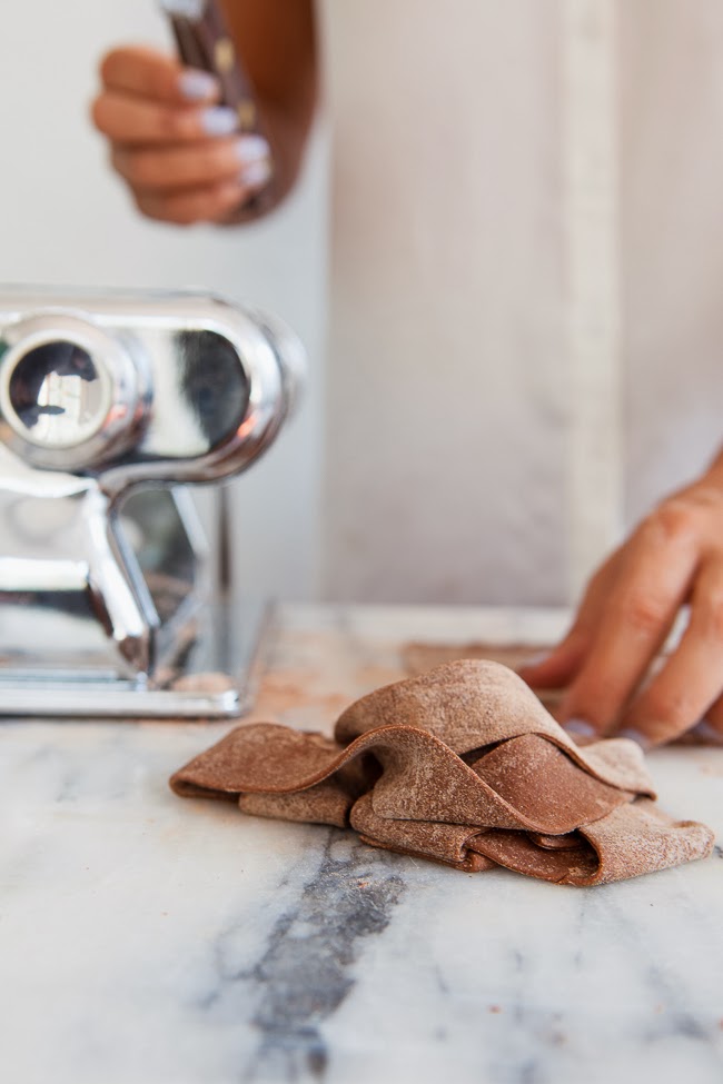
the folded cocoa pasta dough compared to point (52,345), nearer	folded cocoa pasta dough
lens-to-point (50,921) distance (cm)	54.0
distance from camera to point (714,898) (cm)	56.0
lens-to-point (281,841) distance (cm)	59.3
